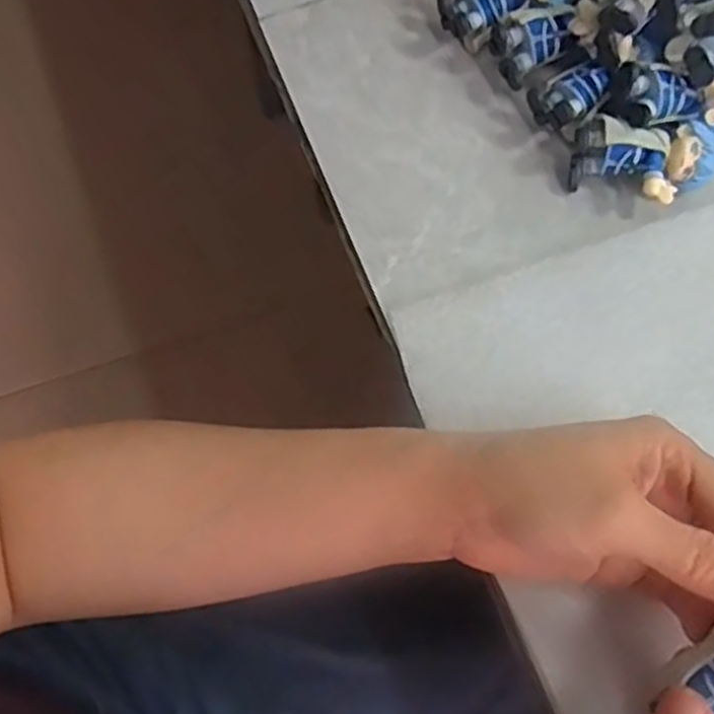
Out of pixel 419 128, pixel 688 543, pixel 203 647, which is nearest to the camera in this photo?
pixel 688 543

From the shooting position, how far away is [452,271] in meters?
0.34

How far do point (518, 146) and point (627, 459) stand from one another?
0.572 ft

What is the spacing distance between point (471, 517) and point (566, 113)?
0.628 ft

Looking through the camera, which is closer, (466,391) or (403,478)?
(403,478)

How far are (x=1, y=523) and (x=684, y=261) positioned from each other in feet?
0.98

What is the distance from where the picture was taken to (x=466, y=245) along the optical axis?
349mm

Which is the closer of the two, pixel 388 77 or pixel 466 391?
pixel 466 391

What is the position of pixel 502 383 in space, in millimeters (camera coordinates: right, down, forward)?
(60, 12, 319)

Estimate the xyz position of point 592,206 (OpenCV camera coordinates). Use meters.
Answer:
(0.108, -0.068, 0.358)

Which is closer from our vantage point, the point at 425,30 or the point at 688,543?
the point at 688,543

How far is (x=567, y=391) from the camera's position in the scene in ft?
1.04

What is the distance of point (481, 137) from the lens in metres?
0.37

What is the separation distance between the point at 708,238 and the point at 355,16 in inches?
7.77

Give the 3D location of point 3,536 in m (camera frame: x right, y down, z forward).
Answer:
(-0.135, 0.069, 0.301)

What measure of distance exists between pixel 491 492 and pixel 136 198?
1939mm

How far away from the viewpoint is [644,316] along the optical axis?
33.0cm

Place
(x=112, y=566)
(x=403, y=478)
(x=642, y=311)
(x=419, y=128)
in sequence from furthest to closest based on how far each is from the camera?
1. (x=419, y=128)
2. (x=642, y=311)
3. (x=112, y=566)
4. (x=403, y=478)

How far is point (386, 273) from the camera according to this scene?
1.129 ft

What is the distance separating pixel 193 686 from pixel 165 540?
172mm

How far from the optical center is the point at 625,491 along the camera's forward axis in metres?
0.24

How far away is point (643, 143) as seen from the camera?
334 mm

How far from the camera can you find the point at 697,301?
0.33m
